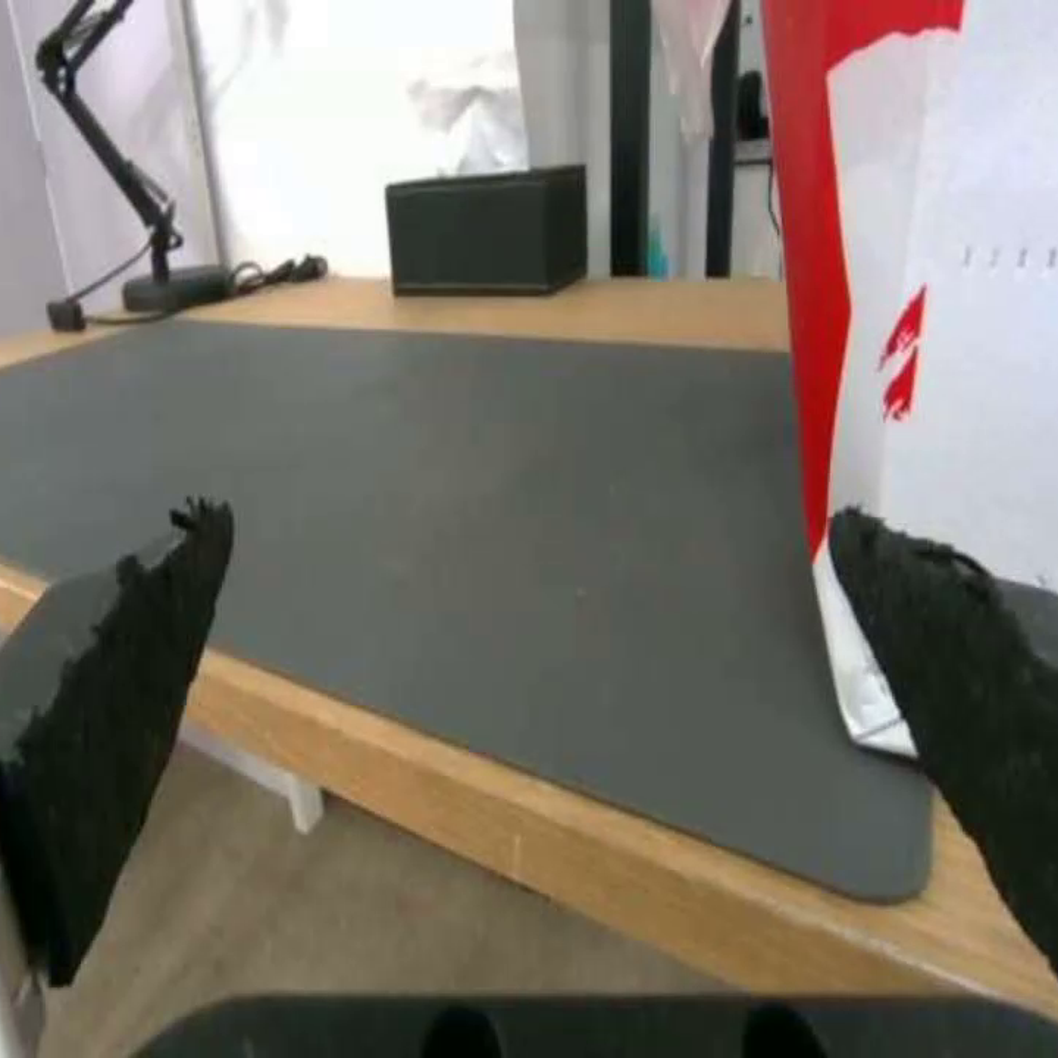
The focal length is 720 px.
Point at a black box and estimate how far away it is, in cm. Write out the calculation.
Position in the image: (504, 232)
Edge pixels: (389, 243), (585, 227)
Size in the image = √((585 − 389)² + (243 − 227)²) = 197 px
Actual size ≈ 22.6 cm
Depth = focal length × actual size ÷ size in the image = 720 × 22.6 ÷ 197 = 82.6 cm
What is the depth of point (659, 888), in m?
0.20
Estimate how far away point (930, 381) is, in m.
0.18
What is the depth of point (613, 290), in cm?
77.6
